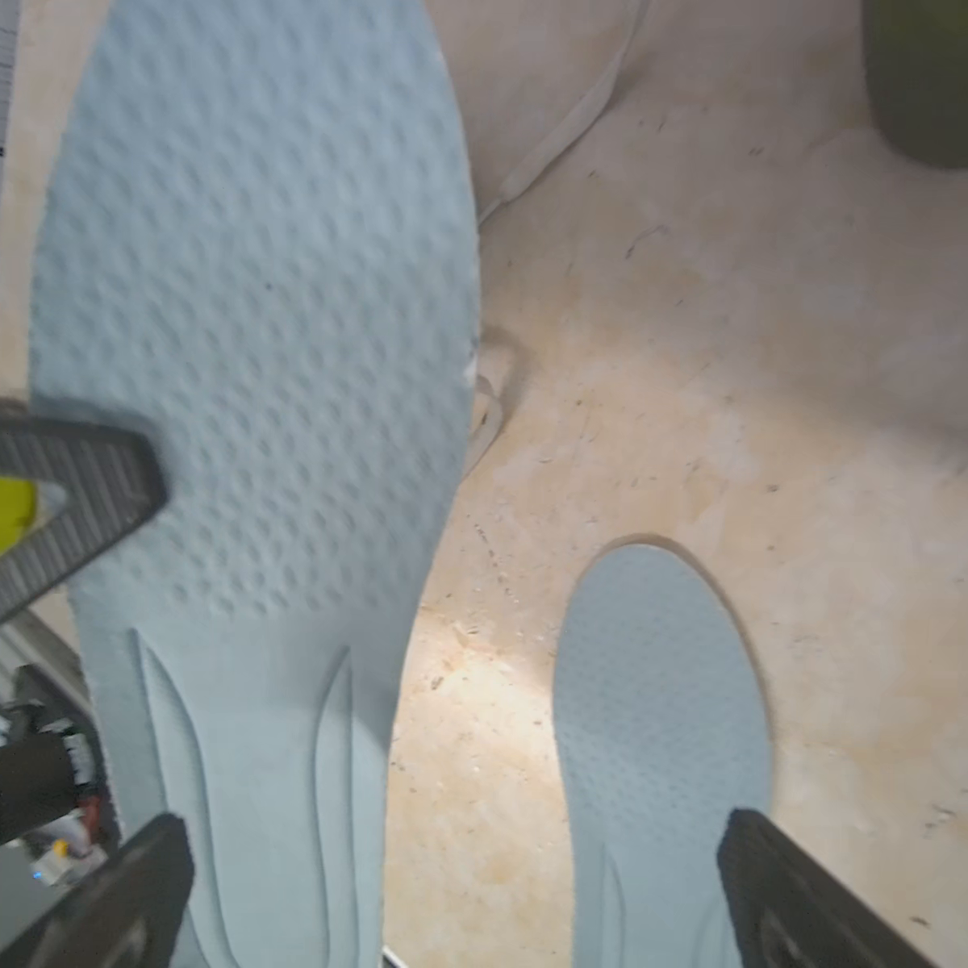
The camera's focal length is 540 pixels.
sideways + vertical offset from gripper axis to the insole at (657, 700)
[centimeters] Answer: right by 7.9, then down by 7.5
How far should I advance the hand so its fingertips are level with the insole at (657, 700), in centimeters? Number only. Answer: 10.3
